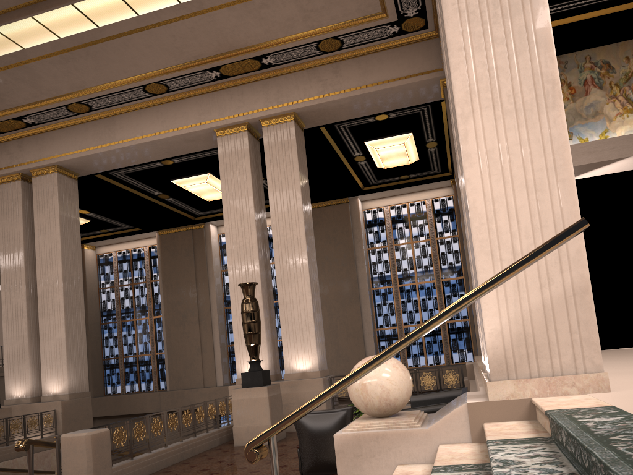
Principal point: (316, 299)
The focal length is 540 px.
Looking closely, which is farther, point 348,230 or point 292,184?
point 348,230

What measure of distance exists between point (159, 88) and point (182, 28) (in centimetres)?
206

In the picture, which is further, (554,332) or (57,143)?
(57,143)

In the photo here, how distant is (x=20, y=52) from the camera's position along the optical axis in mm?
9795

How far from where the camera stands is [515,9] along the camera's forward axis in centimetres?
379

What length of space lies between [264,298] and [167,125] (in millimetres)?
4339

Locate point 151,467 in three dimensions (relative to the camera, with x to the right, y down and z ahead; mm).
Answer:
(-2280, 2305, 7510)

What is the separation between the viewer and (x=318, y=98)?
10834 millimetres

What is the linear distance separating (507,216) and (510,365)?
1009mm

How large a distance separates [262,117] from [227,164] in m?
1.19

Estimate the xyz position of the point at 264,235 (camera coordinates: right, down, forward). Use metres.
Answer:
(-1.11, -1.37, 11.62)

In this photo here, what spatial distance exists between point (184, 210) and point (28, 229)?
562 cm

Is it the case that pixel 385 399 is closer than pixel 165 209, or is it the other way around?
pixel 385 399

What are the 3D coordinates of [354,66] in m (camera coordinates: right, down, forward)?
(0.75, -4.58, 10.69)

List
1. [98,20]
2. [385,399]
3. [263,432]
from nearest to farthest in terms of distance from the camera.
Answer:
[263,432], [385,399], [98,20]

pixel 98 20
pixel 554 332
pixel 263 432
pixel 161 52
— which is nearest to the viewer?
pixel 263 432

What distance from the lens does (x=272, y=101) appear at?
11106mm

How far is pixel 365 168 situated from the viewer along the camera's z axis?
50.7 feet

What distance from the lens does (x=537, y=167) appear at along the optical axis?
3676 millimetres

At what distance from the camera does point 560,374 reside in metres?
3.55

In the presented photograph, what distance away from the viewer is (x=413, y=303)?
1751 cm

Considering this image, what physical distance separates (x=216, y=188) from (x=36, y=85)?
5345mm

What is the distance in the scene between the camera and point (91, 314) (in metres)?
20.1
